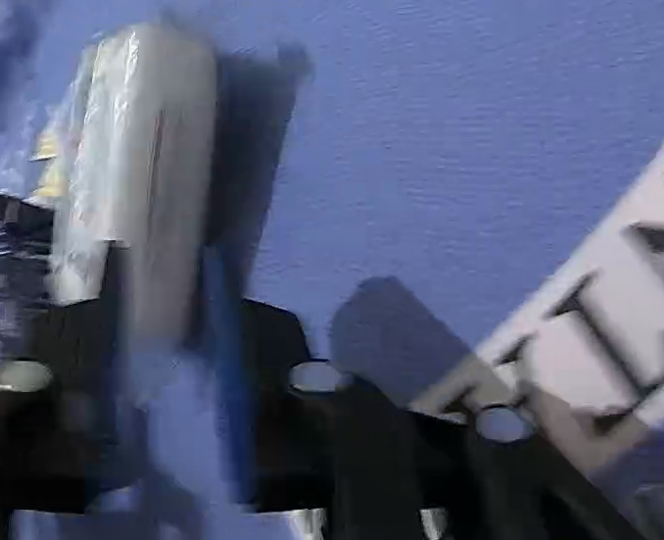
Operator: Depth reading at pixel x=158, y=289?
Robot: 16.9 centimeters
Operator: Depth reading at pixel x=532, y=64?
Robot: 12.1 centimeters
Operator: Depth reading at pixel x=590, y=297?
Robot: 10.9 centimeters
Operator: Depth reading at pixel x=370, y=294?
Robot: 14.8 centimeters
